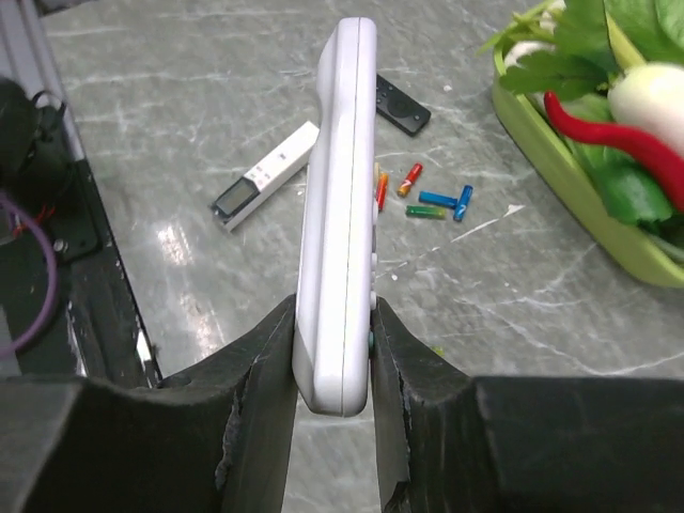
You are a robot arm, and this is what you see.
closest to cam between the spot at (399, 17) and the spot at (281, 364)?
The spot at (281, 364)
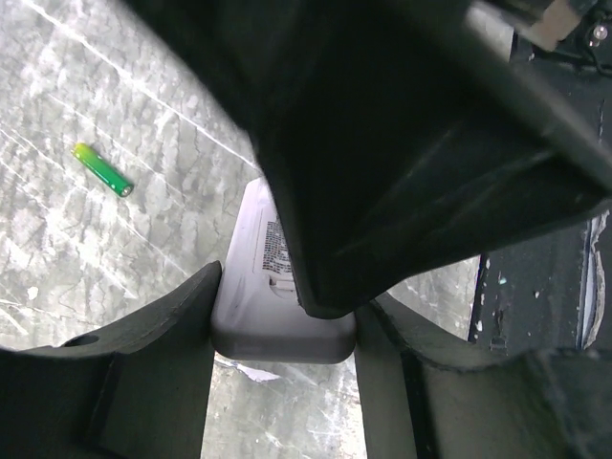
closest to cam between the spot at (373, 172) and the spot at (121, 177)?
The spot at (373, 172)
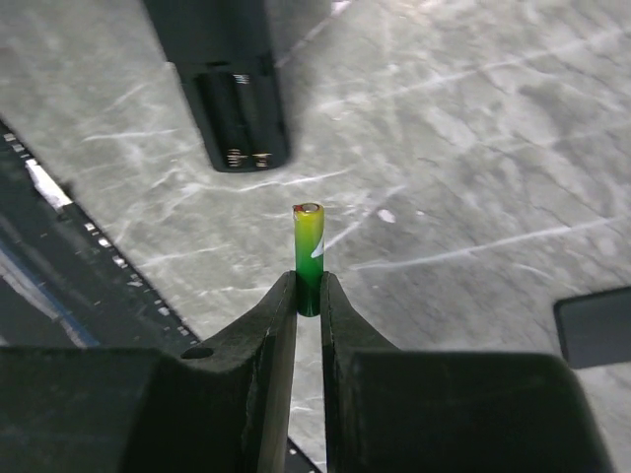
closest to cam between the spot at (113, 39) and the spot at (291, 428)?
The spot at (113, 39)
